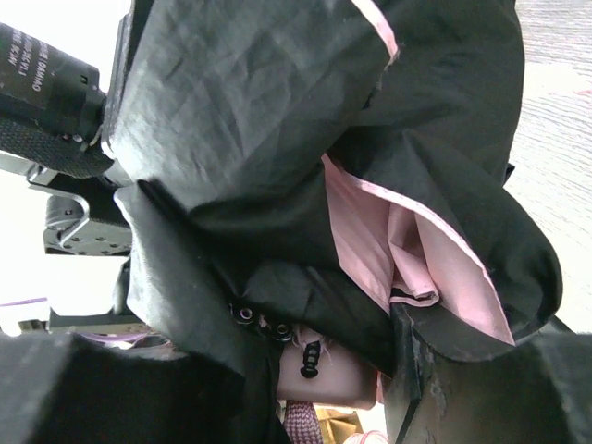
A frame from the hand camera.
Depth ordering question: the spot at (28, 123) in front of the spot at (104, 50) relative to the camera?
Yes
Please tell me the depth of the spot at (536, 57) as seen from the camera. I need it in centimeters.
29.3cm
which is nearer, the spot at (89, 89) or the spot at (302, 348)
The spot at (302, 348)
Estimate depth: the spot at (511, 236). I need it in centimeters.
9.8cm
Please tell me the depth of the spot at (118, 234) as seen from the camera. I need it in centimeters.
25.8cm
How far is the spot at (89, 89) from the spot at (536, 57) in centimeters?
30.7cm
